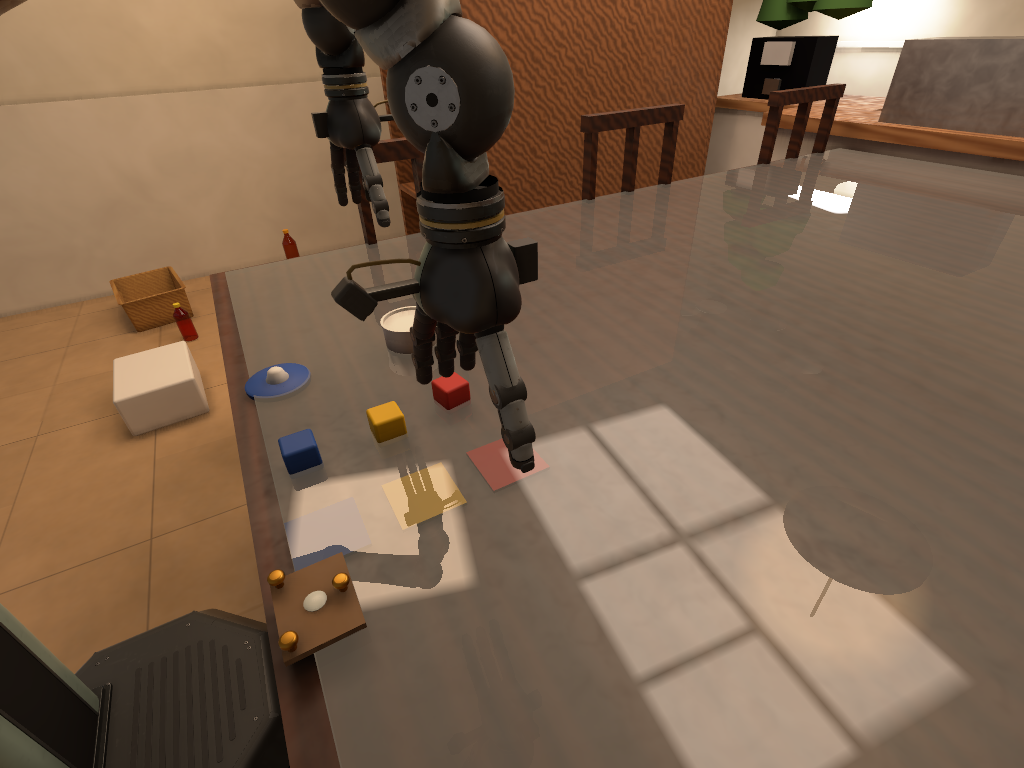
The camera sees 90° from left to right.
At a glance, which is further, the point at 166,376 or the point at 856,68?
the point at 856,68

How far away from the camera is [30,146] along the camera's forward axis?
270.9 cm

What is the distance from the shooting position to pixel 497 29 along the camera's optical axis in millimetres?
2224

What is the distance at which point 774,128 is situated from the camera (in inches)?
82.55

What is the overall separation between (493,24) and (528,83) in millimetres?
287

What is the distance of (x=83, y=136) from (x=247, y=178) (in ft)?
2.632

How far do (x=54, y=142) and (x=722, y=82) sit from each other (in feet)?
16.534

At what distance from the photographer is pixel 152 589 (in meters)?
1.458

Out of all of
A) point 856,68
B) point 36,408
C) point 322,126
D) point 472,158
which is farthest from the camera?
point 856,68

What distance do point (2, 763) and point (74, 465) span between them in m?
1.546

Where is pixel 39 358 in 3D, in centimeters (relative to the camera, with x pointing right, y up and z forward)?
(-237.7, 12.8, 257.7)

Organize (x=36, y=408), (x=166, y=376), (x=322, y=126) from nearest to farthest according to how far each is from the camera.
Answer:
(x=322, y=126), (x=166, y=376), (x=36, y=408)

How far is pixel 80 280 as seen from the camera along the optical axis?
3089 millimetres

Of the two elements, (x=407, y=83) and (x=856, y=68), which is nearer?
(x=407, y=83)

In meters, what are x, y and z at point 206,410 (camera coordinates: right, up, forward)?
(-1.270, -0.110, 2.129)

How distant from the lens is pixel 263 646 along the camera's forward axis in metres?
1.050

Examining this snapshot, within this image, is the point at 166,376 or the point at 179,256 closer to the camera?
the point at 166,376

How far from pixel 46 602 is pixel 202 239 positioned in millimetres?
2510

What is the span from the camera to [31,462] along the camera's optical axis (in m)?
1.927

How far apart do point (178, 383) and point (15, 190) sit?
1.867 metres

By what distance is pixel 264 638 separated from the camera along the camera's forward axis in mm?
1066

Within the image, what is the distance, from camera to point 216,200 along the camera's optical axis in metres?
3.229

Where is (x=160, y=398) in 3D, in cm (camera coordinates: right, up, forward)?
(-137.9, -5.7, 200.9)
